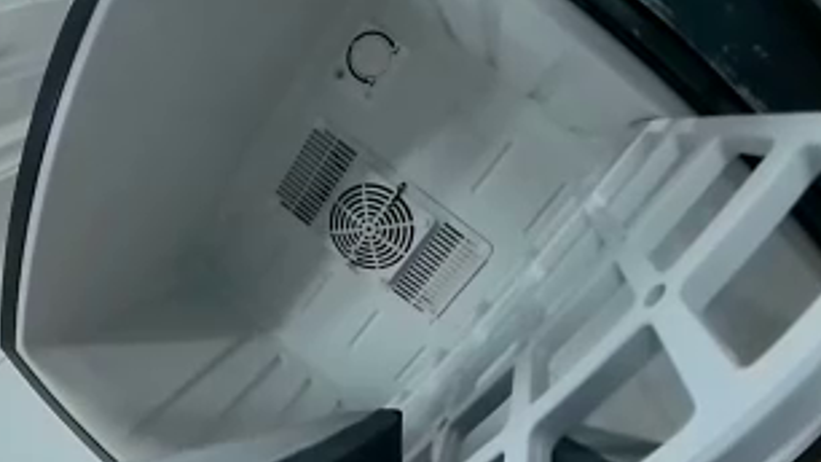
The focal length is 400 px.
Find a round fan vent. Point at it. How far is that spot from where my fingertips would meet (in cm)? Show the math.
Where the fingertips would meet: at (439, 409), depth ≈ 10.7 cm
Round fan vent: at (371, 229), depth ≈ 37.2 cm
Ahead = object depth - fingertip depth = 37.2 - 10.7 = 26.5 cm
Right of the fingertips ≈ -7.9 cm
Down from the fingertips ≈ -4.3 cm
Distance = √(ahead² + right² + down²) = √(26.5² + (-7.9)² + (-4.3)²) = 28.0 cm
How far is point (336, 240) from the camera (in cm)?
37.8
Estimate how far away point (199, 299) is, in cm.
37.5
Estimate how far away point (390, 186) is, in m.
0.362
